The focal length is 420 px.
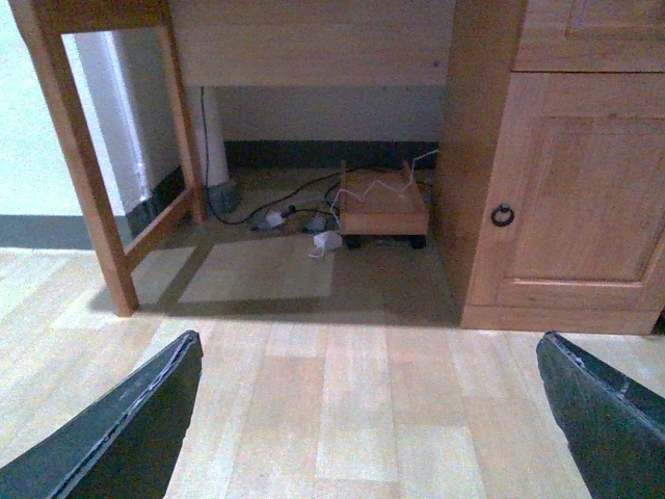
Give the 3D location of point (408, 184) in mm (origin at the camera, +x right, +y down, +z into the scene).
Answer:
(260, -239, 1418)

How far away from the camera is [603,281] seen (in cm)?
83.5

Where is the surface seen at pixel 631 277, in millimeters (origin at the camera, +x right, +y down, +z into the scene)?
(600, 46, 824)

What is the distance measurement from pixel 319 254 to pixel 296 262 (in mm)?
77

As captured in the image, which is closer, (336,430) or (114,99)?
(336,430)

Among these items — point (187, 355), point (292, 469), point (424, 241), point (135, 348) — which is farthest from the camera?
point (424, 241)

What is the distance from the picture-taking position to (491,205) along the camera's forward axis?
774 mm

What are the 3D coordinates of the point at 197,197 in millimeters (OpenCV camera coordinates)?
(-430, -183, 1318)

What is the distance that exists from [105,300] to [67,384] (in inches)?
10.42

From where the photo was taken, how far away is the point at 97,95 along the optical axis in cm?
104.3

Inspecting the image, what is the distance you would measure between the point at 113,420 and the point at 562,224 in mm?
859

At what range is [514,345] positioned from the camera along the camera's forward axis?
0.857 m

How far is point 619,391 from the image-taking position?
0.076m

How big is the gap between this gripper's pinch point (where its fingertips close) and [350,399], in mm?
690

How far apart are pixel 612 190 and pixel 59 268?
4.349ft

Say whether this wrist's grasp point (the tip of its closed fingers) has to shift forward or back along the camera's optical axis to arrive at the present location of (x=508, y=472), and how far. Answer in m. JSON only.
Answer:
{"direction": "forward", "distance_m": 0.525}

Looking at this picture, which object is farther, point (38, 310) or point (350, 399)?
point (38, 310)

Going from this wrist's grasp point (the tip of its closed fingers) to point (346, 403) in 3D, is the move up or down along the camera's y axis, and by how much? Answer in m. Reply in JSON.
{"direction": "down", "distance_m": 0.245}

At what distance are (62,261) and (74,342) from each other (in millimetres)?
395

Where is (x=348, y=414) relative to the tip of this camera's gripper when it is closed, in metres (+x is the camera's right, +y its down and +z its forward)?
(0.020, 0.257, 0.621)

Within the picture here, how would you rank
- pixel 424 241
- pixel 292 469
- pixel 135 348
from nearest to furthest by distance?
pixel 292 469, pixel 135 348, pixel 424 241

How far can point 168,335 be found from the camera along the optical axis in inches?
35.34

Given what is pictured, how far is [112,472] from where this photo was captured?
0.067m

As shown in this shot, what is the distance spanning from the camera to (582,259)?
32.02 inches

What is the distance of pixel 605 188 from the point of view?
2.431 feet

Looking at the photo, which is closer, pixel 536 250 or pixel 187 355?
pixel 187 355

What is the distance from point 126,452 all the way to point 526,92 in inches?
29.82
